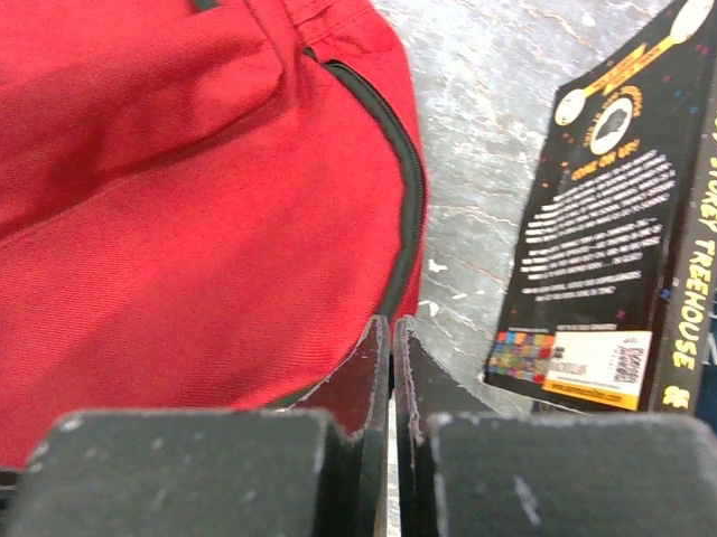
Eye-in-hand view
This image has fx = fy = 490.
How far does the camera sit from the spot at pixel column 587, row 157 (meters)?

~0.249 m

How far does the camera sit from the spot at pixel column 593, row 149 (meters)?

~0.246 m

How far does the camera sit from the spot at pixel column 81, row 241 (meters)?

~0.240 m

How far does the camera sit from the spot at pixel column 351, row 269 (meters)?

~0.252 m

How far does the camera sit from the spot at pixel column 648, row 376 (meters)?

~0.157 m

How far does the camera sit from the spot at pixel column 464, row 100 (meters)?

~0.303 m

